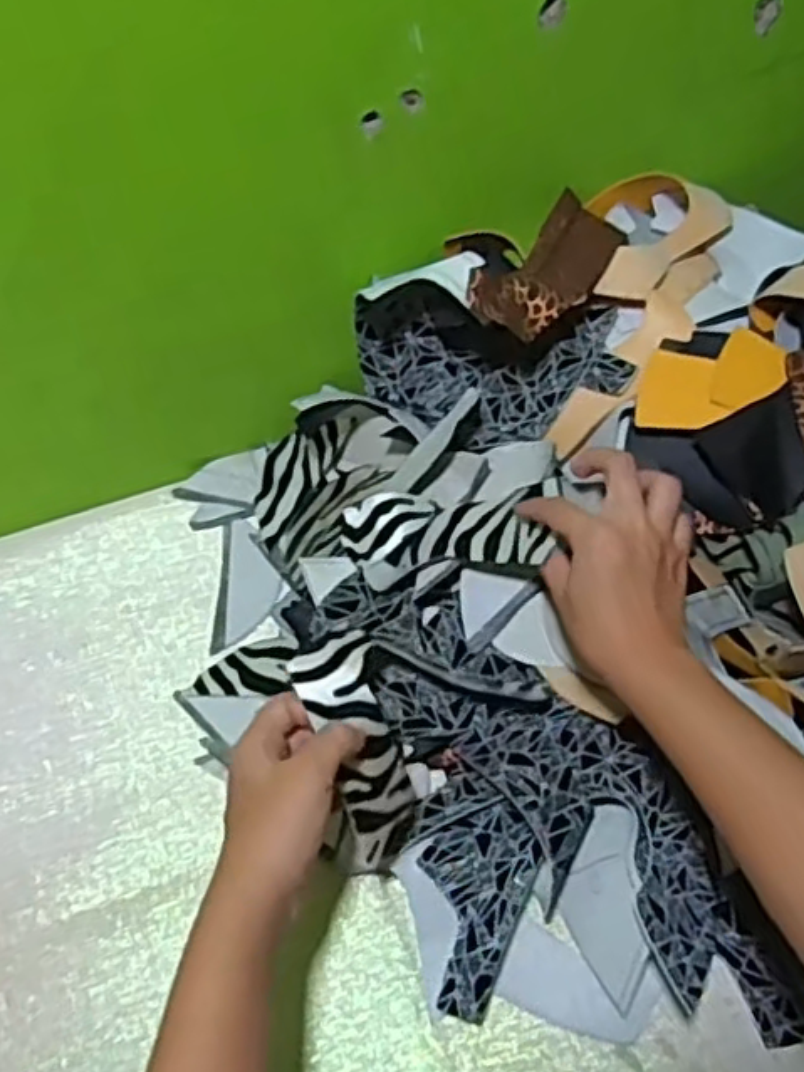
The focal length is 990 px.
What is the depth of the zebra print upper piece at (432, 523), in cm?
61.5
